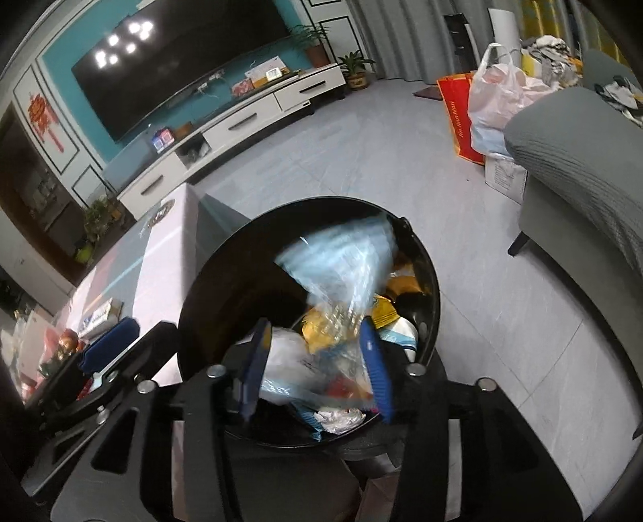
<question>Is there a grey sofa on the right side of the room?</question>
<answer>Yes, there is a grey sofa on the right side of the room.</answer>
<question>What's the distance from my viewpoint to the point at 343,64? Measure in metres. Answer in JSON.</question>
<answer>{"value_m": 1.92}</answer>
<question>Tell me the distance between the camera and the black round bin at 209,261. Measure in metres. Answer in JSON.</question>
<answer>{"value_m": 0.24}</answer>
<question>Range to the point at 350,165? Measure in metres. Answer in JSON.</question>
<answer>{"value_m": 1.16}</answer>
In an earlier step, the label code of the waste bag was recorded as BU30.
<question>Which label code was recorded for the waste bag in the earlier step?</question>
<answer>The label code recorded for the waste bag was BU30.</answer>
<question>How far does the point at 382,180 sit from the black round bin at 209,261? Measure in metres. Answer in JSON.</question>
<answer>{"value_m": 0.92}</answer>
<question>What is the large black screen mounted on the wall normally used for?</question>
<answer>It is normally used for watching television programmes and videos.</answer>
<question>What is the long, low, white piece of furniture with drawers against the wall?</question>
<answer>A TV cabinet.</answer>
